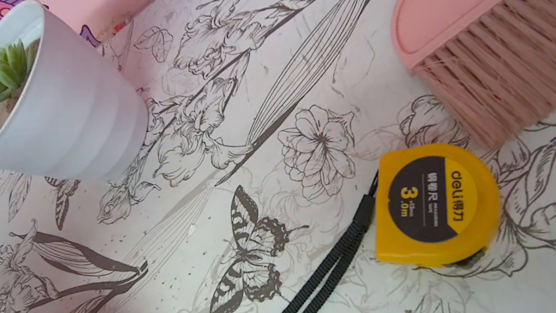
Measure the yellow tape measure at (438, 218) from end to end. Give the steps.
Real span ≈ 5.4 cm
Edges: (438, 144), (438, 266)
Apparent span = 266 − 144 = 122 px
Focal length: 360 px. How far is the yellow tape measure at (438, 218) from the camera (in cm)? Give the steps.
Depth = focal length × real span / apparent span = 360 × 5.4 / 122 = 15.9 cm
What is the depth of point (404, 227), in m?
0.176
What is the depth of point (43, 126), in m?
0.261
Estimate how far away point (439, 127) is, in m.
0.205
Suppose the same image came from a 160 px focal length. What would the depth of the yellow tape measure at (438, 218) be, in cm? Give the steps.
Depth = focal length × real span / apparent span = 160 × 5.4 / 122 = 7.1 cm
